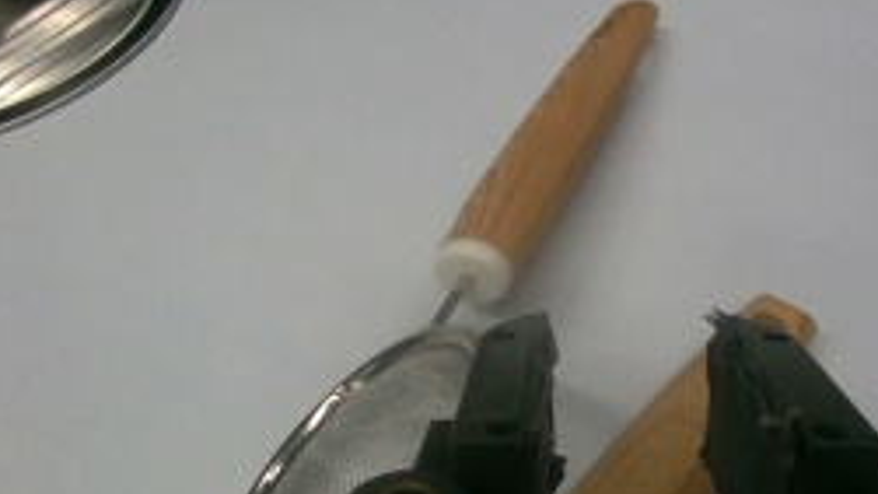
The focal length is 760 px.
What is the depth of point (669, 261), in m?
0.20
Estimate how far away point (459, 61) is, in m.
0.25
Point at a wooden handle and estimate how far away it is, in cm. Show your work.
Position in the image: (515, 197)
Opposite edges: (523, 127), (581, 166)
Apparent size = sqrt((581 - 523)^2 + (166 - 127)^2) = 70 px
Real size ≈ 1.7 cm
Distance = focal length * real size / apparent size = 760 * 1.7 / 70 = 18.5 cm
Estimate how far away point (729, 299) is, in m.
0.19
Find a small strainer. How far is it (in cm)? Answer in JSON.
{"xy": [358, 439], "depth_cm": 16.3}
